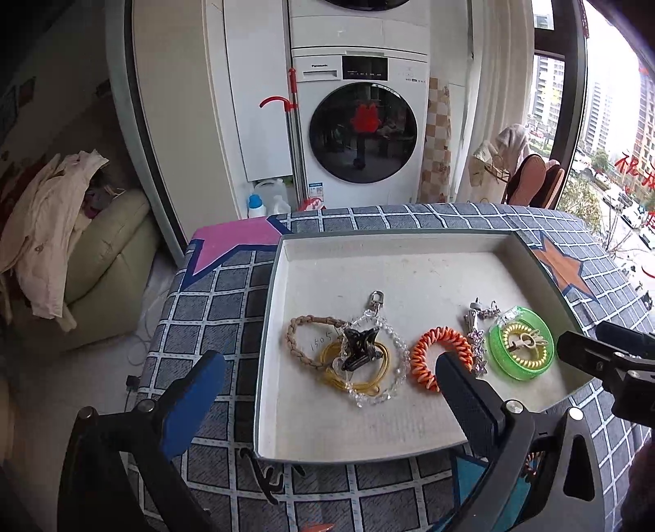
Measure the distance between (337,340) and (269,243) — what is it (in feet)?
0.550

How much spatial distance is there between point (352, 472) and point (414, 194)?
52.09 inches

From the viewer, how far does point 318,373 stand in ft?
0.610

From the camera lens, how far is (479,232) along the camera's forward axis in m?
0.260

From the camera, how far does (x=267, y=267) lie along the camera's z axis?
278 mm

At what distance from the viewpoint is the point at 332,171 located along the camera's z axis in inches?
43.00

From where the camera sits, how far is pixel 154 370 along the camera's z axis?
0.610 ft

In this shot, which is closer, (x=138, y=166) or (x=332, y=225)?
(x=332, y=225)

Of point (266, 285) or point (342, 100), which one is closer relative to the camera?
point (266, 285)

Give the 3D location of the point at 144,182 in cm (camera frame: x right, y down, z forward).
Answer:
(-69.7, -36.5, 70.5)

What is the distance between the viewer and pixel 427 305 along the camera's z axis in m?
0.227

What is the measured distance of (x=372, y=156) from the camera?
3.452 ft

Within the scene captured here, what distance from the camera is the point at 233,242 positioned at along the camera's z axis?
0.315 metres

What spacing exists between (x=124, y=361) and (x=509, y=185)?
1.644 m

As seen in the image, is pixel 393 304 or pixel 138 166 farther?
pixel 138 166

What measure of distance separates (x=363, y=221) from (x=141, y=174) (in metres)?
0.878

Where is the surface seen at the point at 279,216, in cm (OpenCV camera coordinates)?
(-7.2, -9.0, 34.5)
